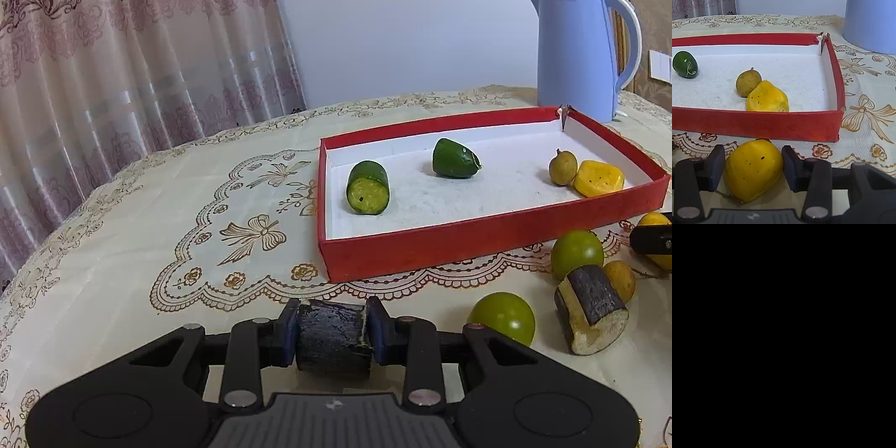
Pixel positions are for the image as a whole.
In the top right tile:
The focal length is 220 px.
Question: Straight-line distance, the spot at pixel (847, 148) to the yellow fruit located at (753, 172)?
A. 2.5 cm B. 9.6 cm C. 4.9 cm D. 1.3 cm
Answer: B

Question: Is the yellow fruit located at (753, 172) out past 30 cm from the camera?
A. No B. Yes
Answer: A

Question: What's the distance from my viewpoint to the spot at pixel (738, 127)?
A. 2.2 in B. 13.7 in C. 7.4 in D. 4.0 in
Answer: C

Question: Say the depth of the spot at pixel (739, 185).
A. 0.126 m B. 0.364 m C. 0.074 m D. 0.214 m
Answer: A

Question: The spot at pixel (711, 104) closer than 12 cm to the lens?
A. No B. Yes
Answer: A

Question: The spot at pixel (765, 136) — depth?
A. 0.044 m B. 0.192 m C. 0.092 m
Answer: B

